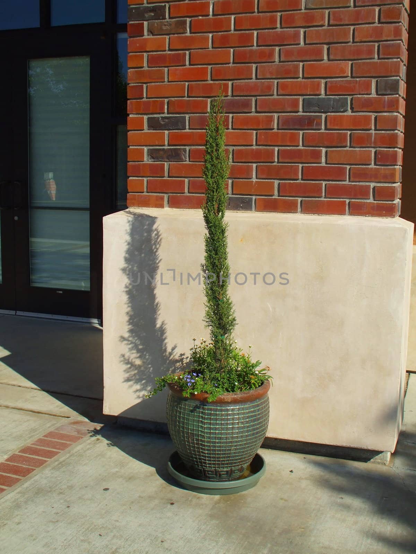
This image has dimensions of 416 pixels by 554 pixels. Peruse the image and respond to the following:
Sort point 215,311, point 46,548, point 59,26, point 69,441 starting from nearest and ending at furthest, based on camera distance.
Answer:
point 46,548 < point 215,311 < point 69,441 < point 59,26

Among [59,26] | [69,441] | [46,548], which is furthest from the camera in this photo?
[59,26]

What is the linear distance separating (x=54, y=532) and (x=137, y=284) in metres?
1.57

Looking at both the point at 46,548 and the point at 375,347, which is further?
the point at 375,347

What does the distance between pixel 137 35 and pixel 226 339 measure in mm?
2082

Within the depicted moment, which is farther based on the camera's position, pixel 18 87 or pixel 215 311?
pixel 18 87

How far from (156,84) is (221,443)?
2.26m

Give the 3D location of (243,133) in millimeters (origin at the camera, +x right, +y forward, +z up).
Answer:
(217, 3727, 872)

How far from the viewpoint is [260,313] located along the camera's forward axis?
3688 mm

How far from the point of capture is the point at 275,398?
3.71 metres

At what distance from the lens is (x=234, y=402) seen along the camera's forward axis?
315 centimetres

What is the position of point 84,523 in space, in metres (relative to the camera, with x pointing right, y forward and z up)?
(-0.59, 2.95, -1.18)

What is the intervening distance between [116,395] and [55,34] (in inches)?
175

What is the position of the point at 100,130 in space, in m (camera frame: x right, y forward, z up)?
(-1.15, 6.60, 1.58)

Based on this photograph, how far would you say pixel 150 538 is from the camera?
2.82 meters

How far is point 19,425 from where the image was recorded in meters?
4.11

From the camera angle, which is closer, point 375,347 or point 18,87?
point 375,347

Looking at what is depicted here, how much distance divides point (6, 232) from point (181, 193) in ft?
12.9

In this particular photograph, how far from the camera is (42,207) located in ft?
23.2

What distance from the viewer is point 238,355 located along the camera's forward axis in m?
3.48

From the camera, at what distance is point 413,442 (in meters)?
3.96

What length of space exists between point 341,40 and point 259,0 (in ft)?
1.84

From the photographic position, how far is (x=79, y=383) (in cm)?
497
